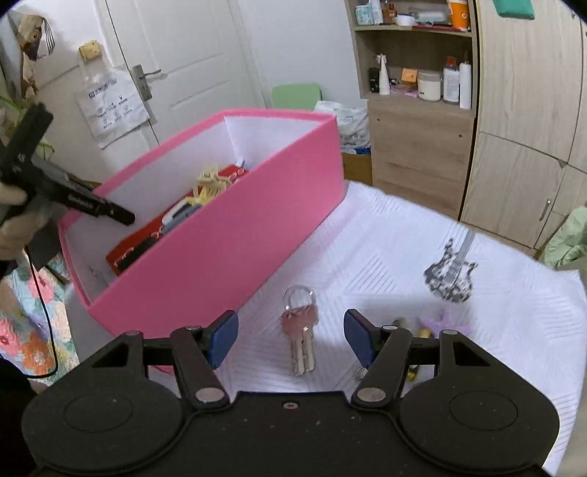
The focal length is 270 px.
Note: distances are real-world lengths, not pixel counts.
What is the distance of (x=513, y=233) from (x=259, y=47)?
5.515 ft

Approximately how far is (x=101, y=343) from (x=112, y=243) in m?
0.131

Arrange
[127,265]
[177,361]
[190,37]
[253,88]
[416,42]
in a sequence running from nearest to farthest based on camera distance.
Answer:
[177,361] < [127,265] < [416,42] < [190,37] < [253,88]

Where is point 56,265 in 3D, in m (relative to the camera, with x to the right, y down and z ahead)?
(-0.803, 0.031, 0.689)

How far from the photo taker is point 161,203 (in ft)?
1.129

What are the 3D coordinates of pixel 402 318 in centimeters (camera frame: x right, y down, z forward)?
(9.2, 5.1, 20.8)

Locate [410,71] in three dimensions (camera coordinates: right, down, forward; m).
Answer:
(0.490, -0.751, 0.852)

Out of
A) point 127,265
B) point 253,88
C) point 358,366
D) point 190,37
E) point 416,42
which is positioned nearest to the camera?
point 358,366

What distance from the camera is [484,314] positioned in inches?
7.43

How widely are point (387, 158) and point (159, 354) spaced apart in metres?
1.189

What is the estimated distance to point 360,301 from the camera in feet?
0.743

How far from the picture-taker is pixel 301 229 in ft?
0.894

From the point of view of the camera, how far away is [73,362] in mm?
736

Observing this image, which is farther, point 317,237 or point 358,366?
point 317,237

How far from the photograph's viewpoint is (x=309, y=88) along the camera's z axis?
1.365 m

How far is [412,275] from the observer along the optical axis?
233mm

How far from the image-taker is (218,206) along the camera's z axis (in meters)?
0.182

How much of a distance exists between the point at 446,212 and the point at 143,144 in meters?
1.436

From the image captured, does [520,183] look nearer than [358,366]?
No

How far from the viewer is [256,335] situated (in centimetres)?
22.2

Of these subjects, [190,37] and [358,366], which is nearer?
[358,366]

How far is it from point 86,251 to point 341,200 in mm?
323

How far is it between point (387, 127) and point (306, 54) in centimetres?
70.6
